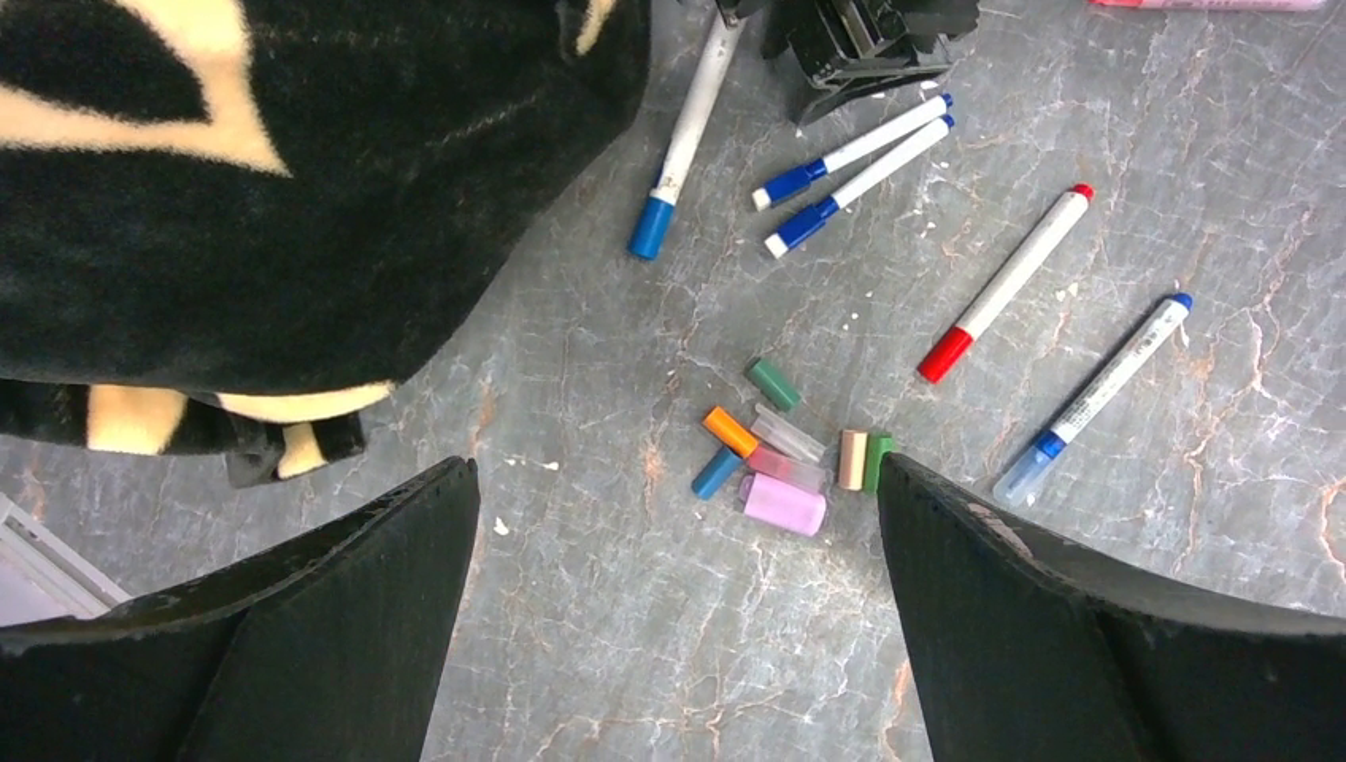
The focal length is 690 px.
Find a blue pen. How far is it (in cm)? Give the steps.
Pixel: (792, 181)
Edge pixels: (754, 202), (950, 97)
Apparent size = √((950 − 754)² + (202 − 97)²) = 222 px
Actual size ≈ 11.3 cm
Depth = focal length × actual size ÷ apparent size = 690 × 11.3 ÷ 222 = 35.1 cm
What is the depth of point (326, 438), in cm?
39.3
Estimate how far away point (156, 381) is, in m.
0.236
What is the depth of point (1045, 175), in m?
0.348
